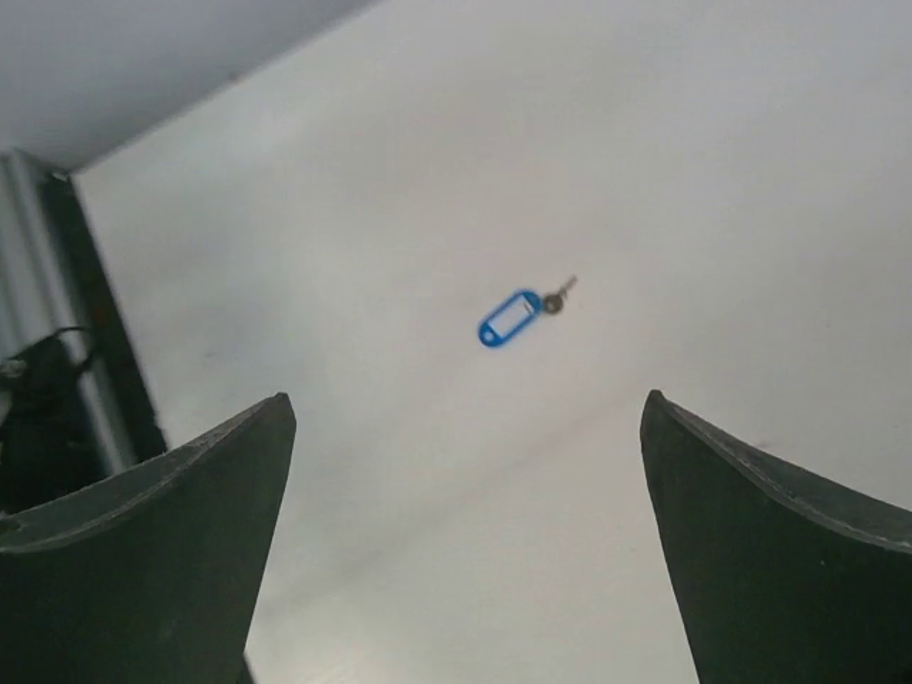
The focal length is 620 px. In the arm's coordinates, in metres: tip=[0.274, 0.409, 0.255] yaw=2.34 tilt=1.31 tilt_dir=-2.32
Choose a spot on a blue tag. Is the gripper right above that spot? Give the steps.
Blue tag: at (513, 314)
Where the gripper would land: (538, 527)
Offset right in the image ≈ -0.011 m
Offset up in the image ≈ 0.137 m
Image right, in the arm's axes = (cos(yaw), sin(yaw)) = (cos(2.34), sin(2.34)) = (-0.696, 0.718)
Image up, in the arm's axes = (-sin(yaw), cos(yaw)) = (-0.718, -0.696)
Move = offset right × image right + offset up × image up = -0.011 × (-0.696, 0.718) + 0.137 × (-0.718, -0.696) = (-0.091, -0.103) m
New position = tip + move = (0.274, 0.409) + (-0.091, -0.103) = (0.183, 0.306) m
Length of the move = √((-0.091)² + (-0.103)²) = 0.137 m
Lined up (within 0.02 m)? 0.137 ≥ 0.02, so no
